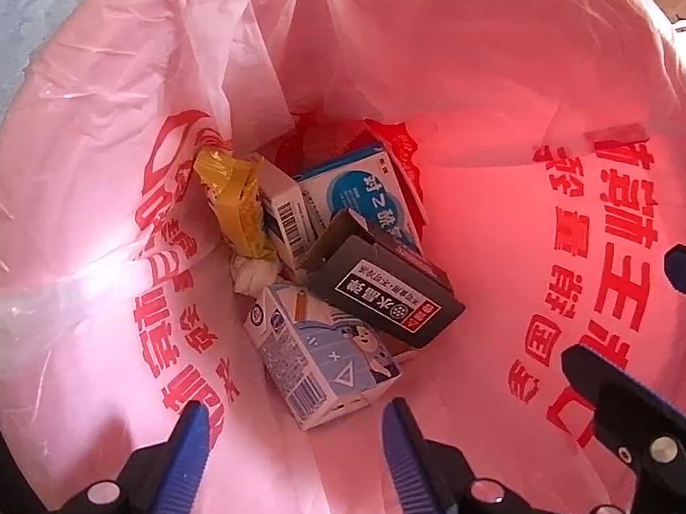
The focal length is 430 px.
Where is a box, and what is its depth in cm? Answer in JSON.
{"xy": [328, 365], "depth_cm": 24.2}
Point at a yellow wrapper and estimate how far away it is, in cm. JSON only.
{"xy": [227, 177], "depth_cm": 20.6}
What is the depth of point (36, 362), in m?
0.096
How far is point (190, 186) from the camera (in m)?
0.213
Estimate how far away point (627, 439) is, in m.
0.083
